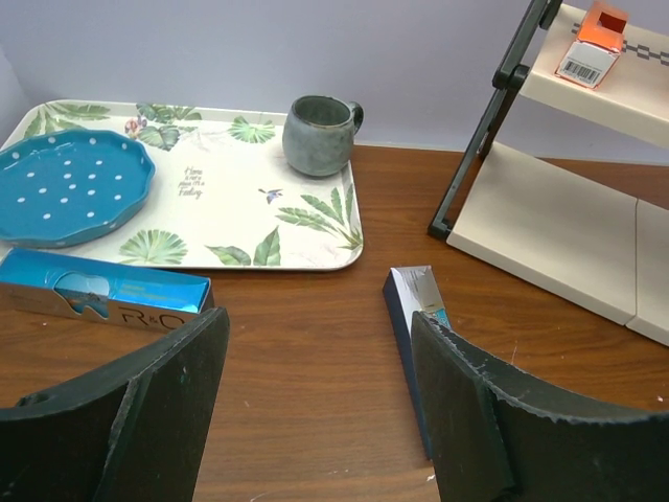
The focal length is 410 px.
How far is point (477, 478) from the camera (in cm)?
8.4
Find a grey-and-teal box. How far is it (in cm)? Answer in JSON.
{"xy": [45, 282], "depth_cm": 36.4}
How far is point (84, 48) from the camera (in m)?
0.547
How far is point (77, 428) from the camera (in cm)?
6.2
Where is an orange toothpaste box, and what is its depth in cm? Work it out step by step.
Location: (596, 49)
Opposite edges: (575, 35), (617, 58)
Size in pixels = √((617 − 575)² + (58 − 35)²) = 48 px
Actual size ≈ 3.7 cm
Depth = focal length × actual size ÷ size in pixels = 410 × 3.7 ÷ 48 = 31.6 cm
